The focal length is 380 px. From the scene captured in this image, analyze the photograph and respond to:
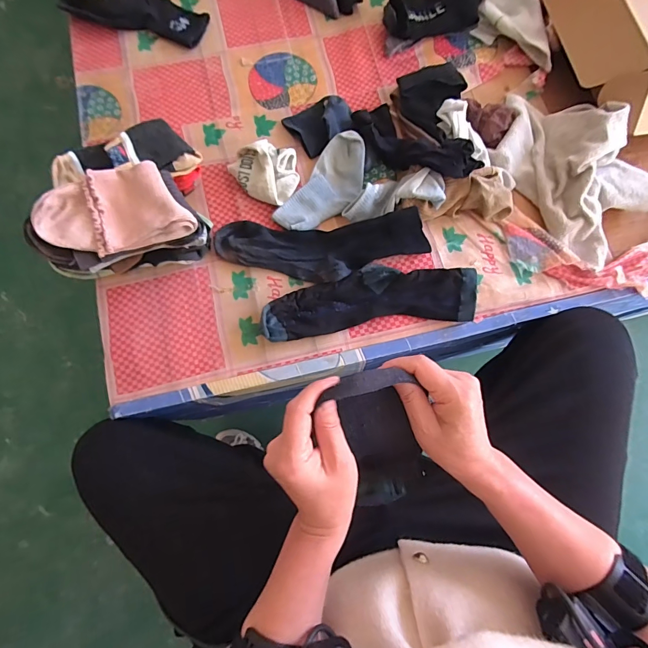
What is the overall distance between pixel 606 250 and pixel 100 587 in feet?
4.200

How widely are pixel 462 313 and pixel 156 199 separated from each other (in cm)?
41.3

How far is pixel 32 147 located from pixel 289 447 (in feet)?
4.911

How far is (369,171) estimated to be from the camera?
58.6 centimetres

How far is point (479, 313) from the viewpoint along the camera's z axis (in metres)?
0.539

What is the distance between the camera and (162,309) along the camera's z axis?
0.537 meters

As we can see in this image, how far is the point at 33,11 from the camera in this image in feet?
4.507

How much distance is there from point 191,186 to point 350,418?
443mm

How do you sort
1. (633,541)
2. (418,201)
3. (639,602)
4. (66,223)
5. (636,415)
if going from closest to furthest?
1. (639,602)
2. (66,223)
3. (418,201)
4. (633,541)
5. (636,415)

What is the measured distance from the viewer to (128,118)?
61.0 centimetres

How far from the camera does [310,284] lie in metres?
0.545

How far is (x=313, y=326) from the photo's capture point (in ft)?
1.695

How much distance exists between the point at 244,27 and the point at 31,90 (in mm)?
1132

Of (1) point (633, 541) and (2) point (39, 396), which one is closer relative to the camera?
(1) point (633, 541)

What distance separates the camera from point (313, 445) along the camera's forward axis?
298mm

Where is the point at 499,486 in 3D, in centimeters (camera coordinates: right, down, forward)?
(14.3, 13.2, 31.0)

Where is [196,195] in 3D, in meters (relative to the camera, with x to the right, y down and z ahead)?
(-0.193, -0.194, 0.574)

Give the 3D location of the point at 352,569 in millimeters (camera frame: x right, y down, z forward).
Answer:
(27, 240, 372)

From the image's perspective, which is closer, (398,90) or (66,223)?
(66,223)

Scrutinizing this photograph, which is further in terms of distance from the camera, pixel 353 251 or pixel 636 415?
pixel 636 415

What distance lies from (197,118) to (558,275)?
1.978 ft

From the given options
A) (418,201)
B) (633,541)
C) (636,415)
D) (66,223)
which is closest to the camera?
(66,223)

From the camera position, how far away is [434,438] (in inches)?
12.31
